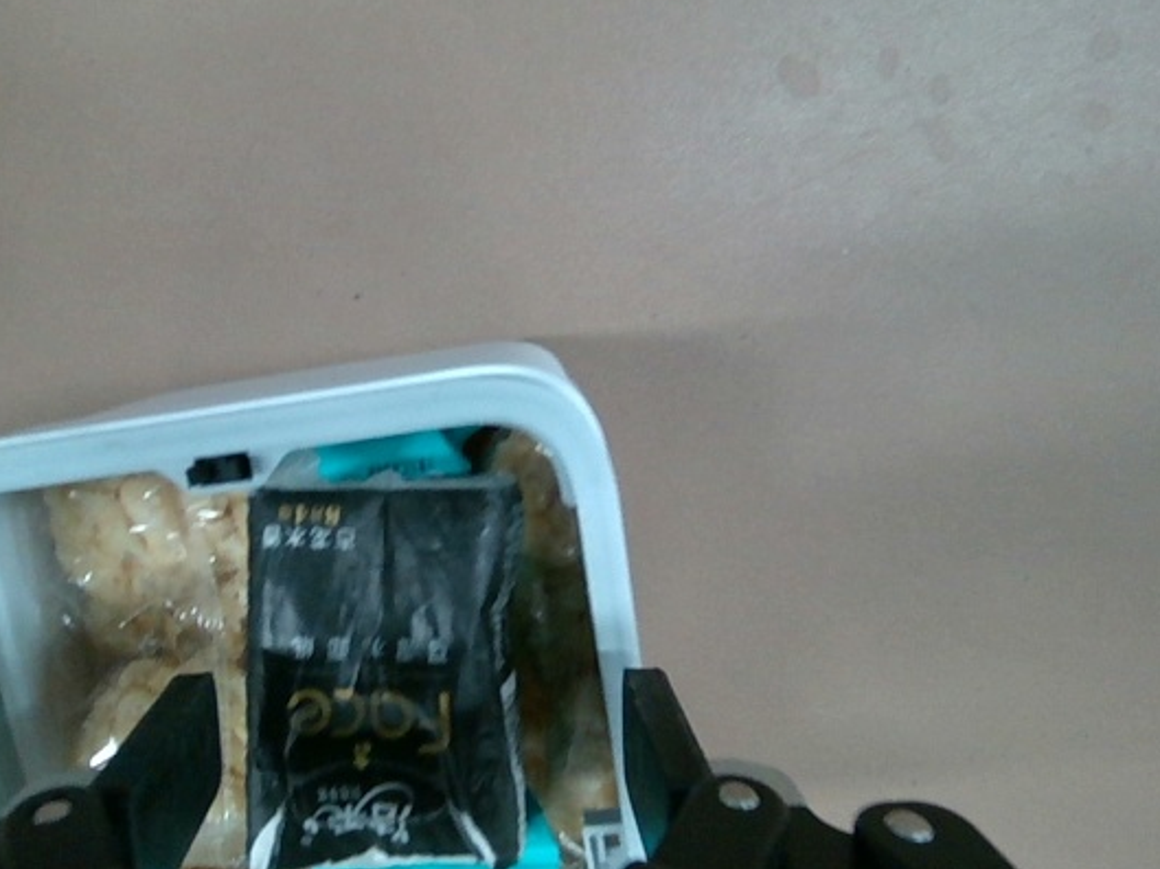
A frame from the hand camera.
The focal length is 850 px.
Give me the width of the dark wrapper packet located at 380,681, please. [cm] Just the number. 5.3
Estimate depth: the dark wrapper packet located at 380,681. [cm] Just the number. 16.6
